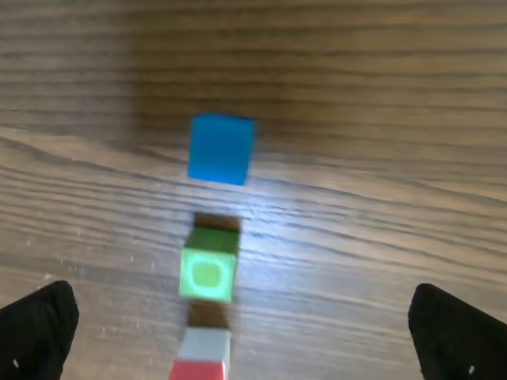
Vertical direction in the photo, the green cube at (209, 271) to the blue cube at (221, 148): up.
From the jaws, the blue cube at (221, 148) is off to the left as seen in the photo.
